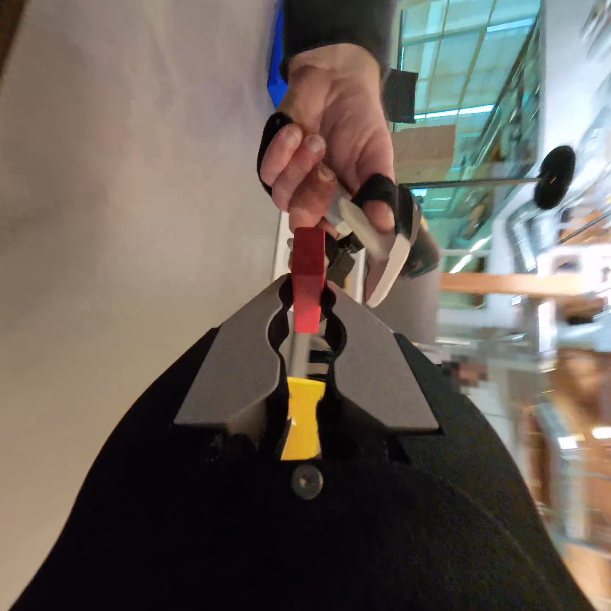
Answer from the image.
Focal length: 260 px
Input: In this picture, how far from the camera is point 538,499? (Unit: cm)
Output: 327.8 cm.
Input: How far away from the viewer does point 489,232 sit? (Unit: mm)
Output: 4022 mm.
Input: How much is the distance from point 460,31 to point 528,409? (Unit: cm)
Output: 587.1 cm.
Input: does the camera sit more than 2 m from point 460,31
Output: Yes.
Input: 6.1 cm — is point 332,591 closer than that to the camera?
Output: Yes.
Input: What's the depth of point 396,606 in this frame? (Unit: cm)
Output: 3.7 cm.
